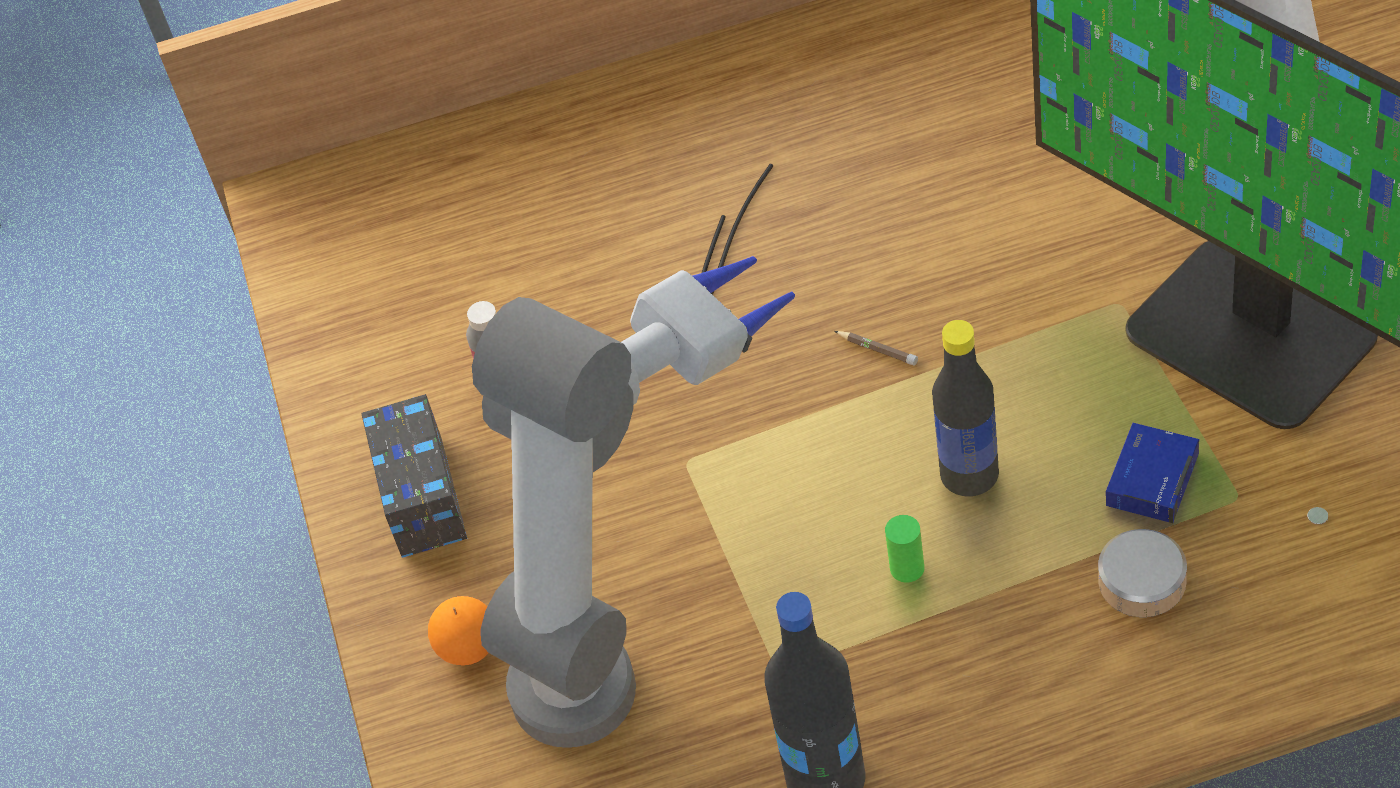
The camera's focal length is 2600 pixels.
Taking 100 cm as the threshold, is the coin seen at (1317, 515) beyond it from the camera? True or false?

True.

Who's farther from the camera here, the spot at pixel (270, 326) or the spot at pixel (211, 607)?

The spot at pixel (211, 607).

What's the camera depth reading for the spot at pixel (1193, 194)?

261 cm.

